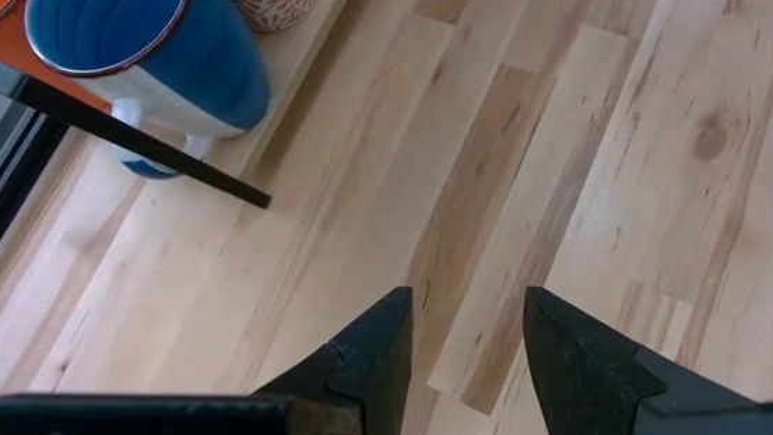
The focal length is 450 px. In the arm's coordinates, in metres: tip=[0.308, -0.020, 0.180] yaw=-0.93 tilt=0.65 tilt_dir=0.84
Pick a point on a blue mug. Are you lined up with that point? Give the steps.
Blue mug: pixel (161, 59)
Going straight down, the gripper lands at: (494, 342)
Offset right in the image ≈ -0.143 m
Offset up in the image ≈ 0.119 m
Image right, in the arm's axes = (cos(yaw), sin(yaw)) = (cos(-0.93), sin(-0.93)) = (0.598, -0.802)
Image up, in the arm's axes = (-sin(yaw), cos(yaw)) = (0.802, 0.598)
Move = offset right × image right + offset up × image up = -0.143 × (0.598, -0.802) + 0.119 × (0.802, 0.598) = (0.010, 0.186) m
New position = tip + move = (0.308, -0.020) + (0.010, 0.186) = (0.318, 0.166) m
Length of the move = √(0.010² + 0.186²) = 0.186 m
Lined up (within 0.02 m)? 0.186 ≥ 0.02, so no
